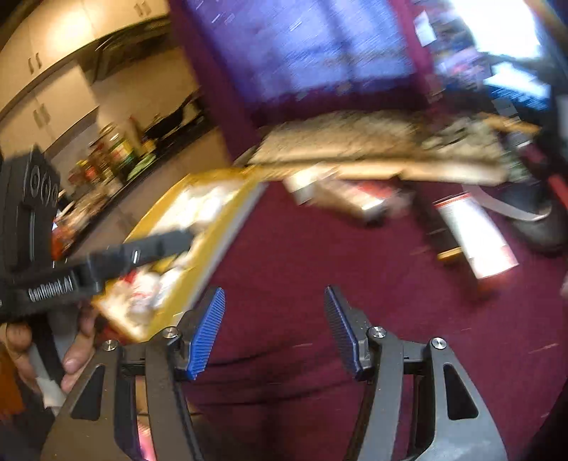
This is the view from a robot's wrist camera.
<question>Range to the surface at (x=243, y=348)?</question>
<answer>7 inches</answer>
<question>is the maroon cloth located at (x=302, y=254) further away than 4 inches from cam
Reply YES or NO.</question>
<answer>YES</answer>
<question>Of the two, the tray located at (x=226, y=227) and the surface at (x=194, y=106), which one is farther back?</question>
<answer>The surface at (x=194, y=106)</answer>
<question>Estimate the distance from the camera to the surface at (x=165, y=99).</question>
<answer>46 inches</answer>
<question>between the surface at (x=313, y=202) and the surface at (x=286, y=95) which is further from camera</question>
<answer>The surface at (x=286, y=95)</answer>
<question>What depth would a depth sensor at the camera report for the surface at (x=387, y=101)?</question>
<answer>11 inches</answer>
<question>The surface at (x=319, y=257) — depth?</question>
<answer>8 inches</answer>
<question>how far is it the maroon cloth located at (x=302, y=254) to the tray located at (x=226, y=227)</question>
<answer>4 inches</answer>
